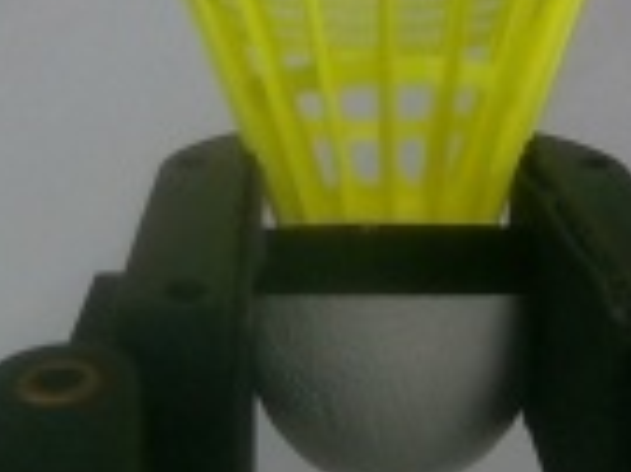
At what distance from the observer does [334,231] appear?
0.084 metres

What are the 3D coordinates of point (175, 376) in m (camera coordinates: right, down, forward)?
(-0.010, 0.010, 0.076)

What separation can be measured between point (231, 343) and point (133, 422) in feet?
0.036

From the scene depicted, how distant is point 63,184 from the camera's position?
0.255 metres

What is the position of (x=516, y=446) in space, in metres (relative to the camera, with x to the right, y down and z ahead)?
(0.054, 0.056, 0.277)

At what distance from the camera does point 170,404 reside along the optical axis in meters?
0.077

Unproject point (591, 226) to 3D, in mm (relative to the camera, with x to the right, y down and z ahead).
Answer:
(22, -1, 83)

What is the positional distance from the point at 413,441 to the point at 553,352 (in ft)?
0.046

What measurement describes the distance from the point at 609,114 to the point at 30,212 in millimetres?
172

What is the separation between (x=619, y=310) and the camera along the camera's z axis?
7.5cm

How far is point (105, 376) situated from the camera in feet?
0.236

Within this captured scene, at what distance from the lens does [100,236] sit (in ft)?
0.837

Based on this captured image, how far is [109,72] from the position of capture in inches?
10.40

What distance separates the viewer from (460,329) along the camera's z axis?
8.6cm

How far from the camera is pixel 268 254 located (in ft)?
0.282

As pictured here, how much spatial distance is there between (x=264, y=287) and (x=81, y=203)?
0.179m
